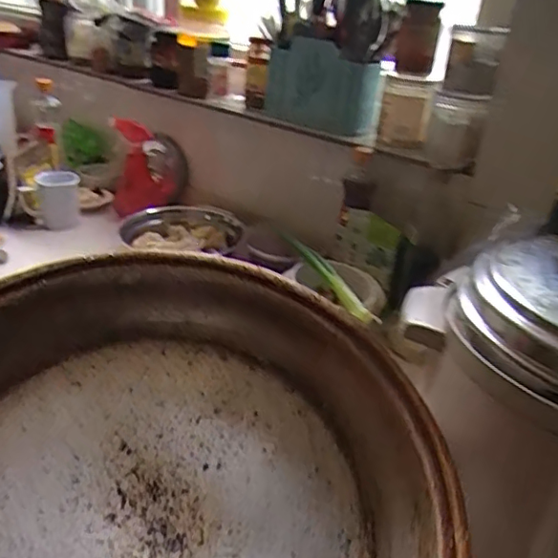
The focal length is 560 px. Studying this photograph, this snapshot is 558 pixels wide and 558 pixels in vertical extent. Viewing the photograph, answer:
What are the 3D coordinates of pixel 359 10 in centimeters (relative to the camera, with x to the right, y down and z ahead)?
(10.9, -36.2, 75.9)

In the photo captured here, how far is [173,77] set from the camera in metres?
1.038

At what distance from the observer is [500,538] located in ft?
1.360

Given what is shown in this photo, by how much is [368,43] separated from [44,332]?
620 millimetres

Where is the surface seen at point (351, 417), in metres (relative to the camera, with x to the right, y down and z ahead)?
(0.048, 0.092, 0.378)

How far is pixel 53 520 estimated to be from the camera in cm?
31.6

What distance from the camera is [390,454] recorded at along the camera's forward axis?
354 mm

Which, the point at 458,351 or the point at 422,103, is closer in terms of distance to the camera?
the point at 458,351

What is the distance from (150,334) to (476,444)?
0.829ft

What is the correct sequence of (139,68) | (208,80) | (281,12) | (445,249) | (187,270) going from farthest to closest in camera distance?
1. (139,68)
2. (208,80)
3. (281,12)
4. (445,249)
5. (187,270)

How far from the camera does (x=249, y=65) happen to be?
92.4 centimetres

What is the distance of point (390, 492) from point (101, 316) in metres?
0.224

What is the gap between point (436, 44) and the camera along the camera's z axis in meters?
0.732

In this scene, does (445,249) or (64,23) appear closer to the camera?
(445,249)

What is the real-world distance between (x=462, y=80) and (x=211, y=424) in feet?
1.884

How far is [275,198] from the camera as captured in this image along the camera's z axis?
1.341 metres

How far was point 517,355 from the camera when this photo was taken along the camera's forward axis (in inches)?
15.75

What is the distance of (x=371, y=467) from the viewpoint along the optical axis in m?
0.361

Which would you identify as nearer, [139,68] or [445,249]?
[445,249]

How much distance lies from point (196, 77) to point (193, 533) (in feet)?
2.739

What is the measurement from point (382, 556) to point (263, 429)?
10.6 cm

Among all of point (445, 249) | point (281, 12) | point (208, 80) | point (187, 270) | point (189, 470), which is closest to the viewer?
point (189, 470)

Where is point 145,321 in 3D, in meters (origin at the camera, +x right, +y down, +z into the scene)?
(-0.096, 0.031, 0.407)
